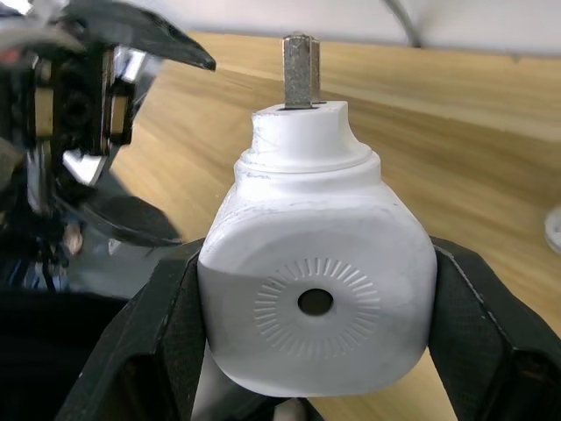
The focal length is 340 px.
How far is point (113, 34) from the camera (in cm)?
13.3
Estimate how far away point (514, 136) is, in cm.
20.7
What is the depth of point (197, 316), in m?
0.082
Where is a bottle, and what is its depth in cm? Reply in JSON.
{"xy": [318, 262], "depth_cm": 7.6}
